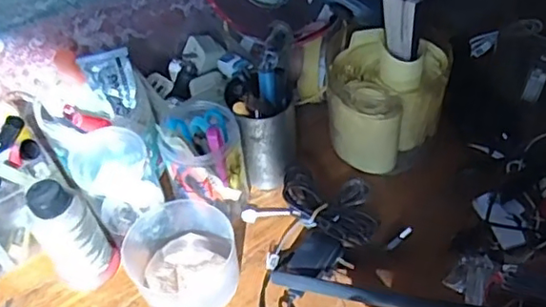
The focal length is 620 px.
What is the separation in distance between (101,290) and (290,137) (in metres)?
0.232

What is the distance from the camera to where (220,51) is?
2.214 ft

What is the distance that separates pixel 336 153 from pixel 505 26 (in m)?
0.294

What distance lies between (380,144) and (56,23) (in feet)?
1.096

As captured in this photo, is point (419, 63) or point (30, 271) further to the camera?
point (30, 271)

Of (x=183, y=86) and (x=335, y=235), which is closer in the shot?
(x=335, y=235)

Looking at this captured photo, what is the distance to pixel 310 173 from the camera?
634mm

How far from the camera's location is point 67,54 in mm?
609

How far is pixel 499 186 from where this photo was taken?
63.4 cm

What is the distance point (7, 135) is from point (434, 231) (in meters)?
0.412

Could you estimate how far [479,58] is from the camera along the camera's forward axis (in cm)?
74.5

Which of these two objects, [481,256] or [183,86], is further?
[183,86]

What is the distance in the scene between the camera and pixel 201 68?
673 millimetres

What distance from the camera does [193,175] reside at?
1.952 ft

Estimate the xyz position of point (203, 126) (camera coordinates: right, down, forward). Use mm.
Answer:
(-61, -24, 569)

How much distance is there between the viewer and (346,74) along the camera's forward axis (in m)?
0.630

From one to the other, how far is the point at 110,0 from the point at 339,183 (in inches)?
11.53

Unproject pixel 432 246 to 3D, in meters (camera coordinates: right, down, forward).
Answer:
(0.155, 0.090, 0.585)

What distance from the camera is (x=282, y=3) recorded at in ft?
2.231

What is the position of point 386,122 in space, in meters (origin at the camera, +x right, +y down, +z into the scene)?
(0.112, -0.031, 0.601)

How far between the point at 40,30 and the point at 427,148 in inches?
16.02
